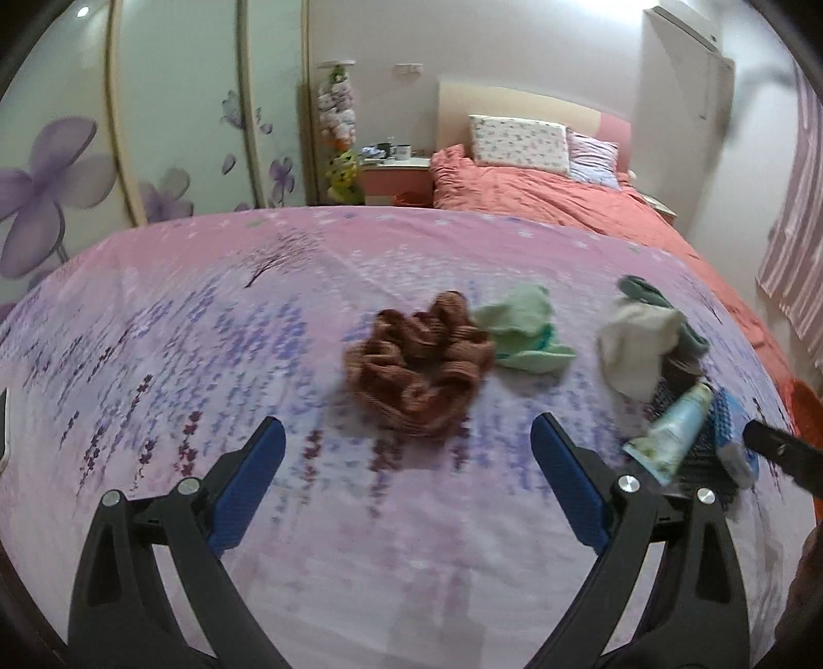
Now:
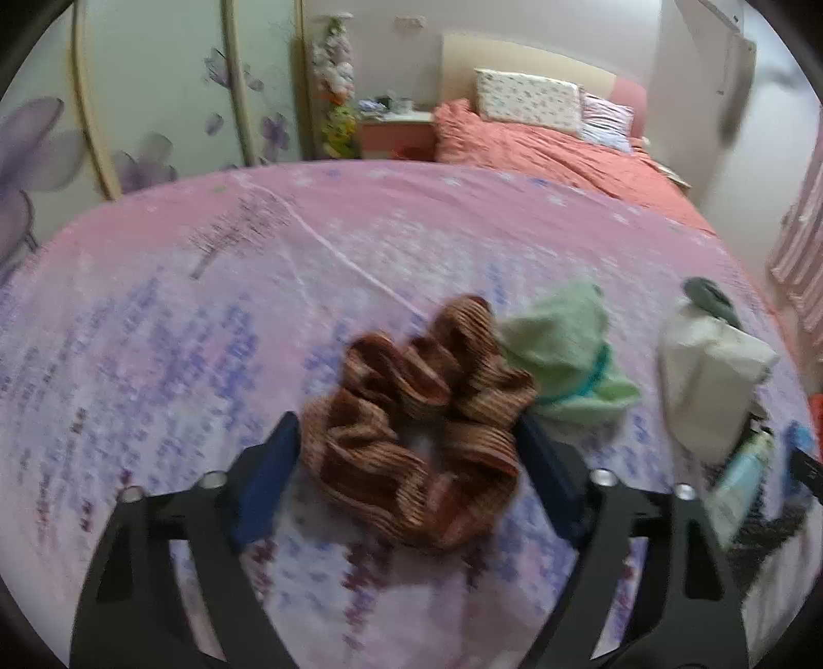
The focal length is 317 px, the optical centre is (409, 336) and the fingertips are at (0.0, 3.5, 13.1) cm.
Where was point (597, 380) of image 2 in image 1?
[544, 346]
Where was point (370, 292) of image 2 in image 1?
[385, 296]
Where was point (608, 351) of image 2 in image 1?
[552, 328]
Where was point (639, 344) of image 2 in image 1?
[582, 328]
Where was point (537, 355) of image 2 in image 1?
[497, 328]
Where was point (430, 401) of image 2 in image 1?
[426, 343]
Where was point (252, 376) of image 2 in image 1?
[305, 346]
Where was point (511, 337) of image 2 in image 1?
[480, 318]
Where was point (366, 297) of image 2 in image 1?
[382, 299]
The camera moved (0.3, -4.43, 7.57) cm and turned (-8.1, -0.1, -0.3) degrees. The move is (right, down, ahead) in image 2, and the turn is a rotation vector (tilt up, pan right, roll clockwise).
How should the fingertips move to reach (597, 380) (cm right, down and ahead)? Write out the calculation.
Same point in image 1: (544, 346)
Lens distortion: significant, but it mostly cancels in the depth
Without the rotation = (544, 346) rotated by (8.1, 0.1, 0.3) degrees = (545, 302)
Shift in y = 302 − 380 = -78 px
Pixels from centre = 302 − 336 = -34 px
Depth = (focal length × move down − pixels from centre × move ahead) / shift = (317 × (-4.43) − (-34) × 7.57) / (-78) = (-1404.31 − (-257.38)) / (-78) = -1146.93 / (-78) = 14.7 cm
Right of the camera ≈ 10.1 cm
Down from the camera ≈ 2.3 cm
Offset = (right, down, depth) − fingertips = (10.1, 2.3, 14.7) − (0.0, 3.5, 13.1) = (10.1, -1.2, 1.6) cm
Is that point where the fingertips would close? no
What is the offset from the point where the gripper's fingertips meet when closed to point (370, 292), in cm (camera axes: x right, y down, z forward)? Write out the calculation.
Same point in image 1: (385, 296)
Lens distortion: small
Without the rotation = (385, 296) rotated by (8.1, 0.1, 0.3) degrees = (385, 249)
Shift in y = 249 − 292 = -43 px
Pixels from centre = 249 − 336 = -87 px
Depth = (focal length × move down − pixels from centre × move ahead) / shift = (317 × (-4.43) − (-87) × 7.57) / (-43) = (-1404.31 − (-658.59)) / (-43) = -745.72 / (-43) = 17.3 cm
Right of the camera = (x − centre x) × depth / focal length = (370 − 409) × 17.3 / 317 = -2.1 cm
Down from the camera = (y − centre y) × depth / focal length = (292 − 336) × 17.3 / 317 = -2.4 cm
Offset = (right, down, depth) − fingertips = (-2.1, -2.4, 17.3) − (0.0, 3.5, 13.1) = (-2.1, -5.9, 4.2) cm
Is that point where the fingertips would close? no
